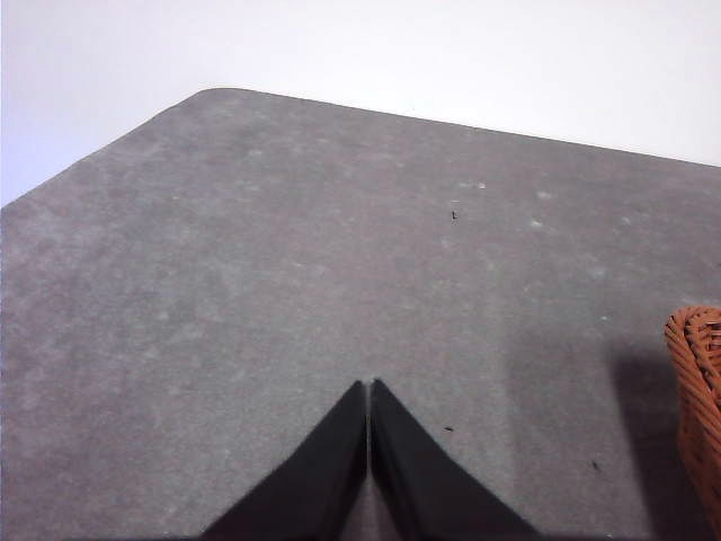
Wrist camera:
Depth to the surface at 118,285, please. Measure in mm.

The camera is 335mm from the surface at 118,285.

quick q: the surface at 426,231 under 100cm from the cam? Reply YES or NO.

YES

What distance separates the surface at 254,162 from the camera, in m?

The surface at 254,162 sits about 0.527m away.

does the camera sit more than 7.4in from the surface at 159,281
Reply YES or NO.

YES

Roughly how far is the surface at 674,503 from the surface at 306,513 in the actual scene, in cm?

Somewhere around 24.8cm.

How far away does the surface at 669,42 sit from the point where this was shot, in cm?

Around 63.5cm.

